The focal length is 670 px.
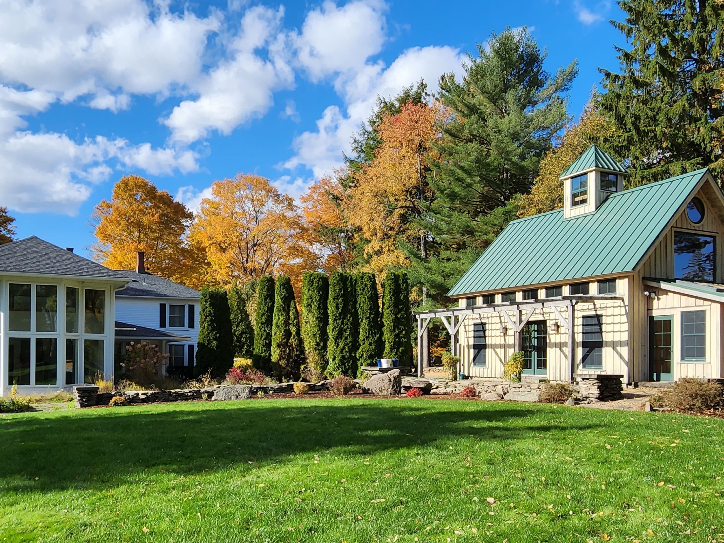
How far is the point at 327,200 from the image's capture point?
140ft

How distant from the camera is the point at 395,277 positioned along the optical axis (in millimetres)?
25549

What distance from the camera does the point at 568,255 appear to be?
1990 centimetres

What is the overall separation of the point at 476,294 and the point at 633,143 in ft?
34.3

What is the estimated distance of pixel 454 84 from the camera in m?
38.3

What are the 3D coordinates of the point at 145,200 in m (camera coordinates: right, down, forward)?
(-12.40, -4.09, 39.62)

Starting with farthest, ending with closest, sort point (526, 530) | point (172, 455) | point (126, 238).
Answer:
point (126, 238) > point (172, 455) > point (526, 530)

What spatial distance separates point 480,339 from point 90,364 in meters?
13.4

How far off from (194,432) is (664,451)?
6.65m

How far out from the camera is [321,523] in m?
5.77

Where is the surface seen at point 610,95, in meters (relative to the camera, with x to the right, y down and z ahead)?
(10.69, -7.57, 28.28)

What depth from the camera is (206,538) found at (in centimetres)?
553

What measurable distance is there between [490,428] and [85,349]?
694 inches

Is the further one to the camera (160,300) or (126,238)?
(126,238)

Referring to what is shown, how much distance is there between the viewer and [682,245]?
18.2 meters

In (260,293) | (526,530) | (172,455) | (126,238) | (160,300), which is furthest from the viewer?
(126,238)

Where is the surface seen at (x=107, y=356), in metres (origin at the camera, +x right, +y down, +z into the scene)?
(-8.61, 2.88, 23.41)

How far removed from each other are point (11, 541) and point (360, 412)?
740cm

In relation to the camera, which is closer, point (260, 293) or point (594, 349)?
point (594, 349)

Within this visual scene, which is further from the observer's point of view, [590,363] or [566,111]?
[566,111]

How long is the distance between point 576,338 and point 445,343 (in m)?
16.7

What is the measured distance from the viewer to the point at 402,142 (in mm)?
36777

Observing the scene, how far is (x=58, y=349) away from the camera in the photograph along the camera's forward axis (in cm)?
2265
